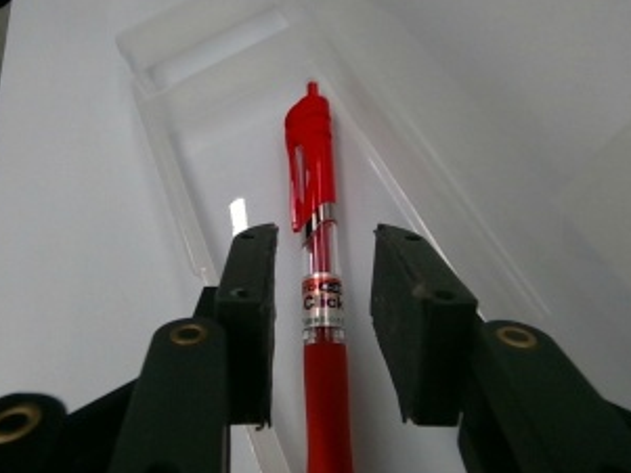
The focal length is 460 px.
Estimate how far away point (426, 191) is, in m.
0.14
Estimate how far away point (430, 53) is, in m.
0.17
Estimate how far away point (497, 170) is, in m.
0.14
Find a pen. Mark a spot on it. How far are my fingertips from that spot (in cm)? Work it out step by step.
Where the fingertips would meet: pixel (316, 254), depth: about 11.2 cm
Pen: pixel (307, 122), depth: about 15.6 cm
Forward = object depth - fingertip depth = 15.6 - 11.2 = 4.4 cm
Right of the fingertips: about 0.0 cm
Down from the fingertips: about -4.3 cm
Straight-line distance = sqrt(forward^2 + right^2 + down^2) = sqrt(4.4^2 + 0.0^2 + (-4.3)^2) = 6.2 cm
